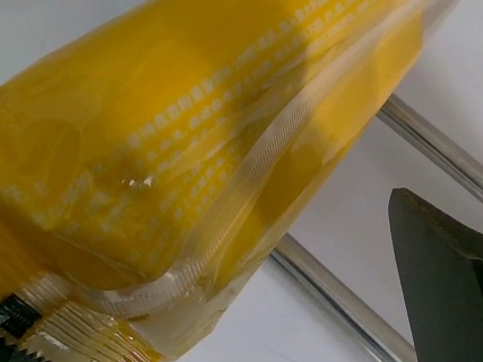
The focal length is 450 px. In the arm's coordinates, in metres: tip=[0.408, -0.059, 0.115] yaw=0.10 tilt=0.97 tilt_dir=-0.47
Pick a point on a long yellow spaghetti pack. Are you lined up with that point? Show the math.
Long yellow spaghetti pack: pixel (106, 192)
Going straight down, the gripper lands at: (59, 14)
Gap right in the image ≈ -0.021 m, after correcting for the viewing angle (in raw pixels, the point is right of the landing spot)
Gap up in the image ≈ 0.082 m, after correcting for the viewing angle (in raw pixels, the point is below the landing spot)
Image right, in the arm's axes = (cos(yaw), sin(yaw)) = (cos(0.10), sin(0.10)) = (0.995, 0.100)
Image up, in the arm's axes = (-sin(yaw), cos(yaw)) = (-0.100, 0.995)
Move = gap right · image right + gap up · image up = -0.021 · (0.995, 0.100) + 0.082 · (-0.100, 0.995) = (-0.029, 0.079) m
New position = tip + move = (0.408, -0.059) + (-0.029, 0.079) = (0.379, 0.020) m
Length of the move = √((-0.029)² + 0.079²) = 0.084 m
Lined up (within 0.02 m)? 0.084 ≥ 0.02, so no
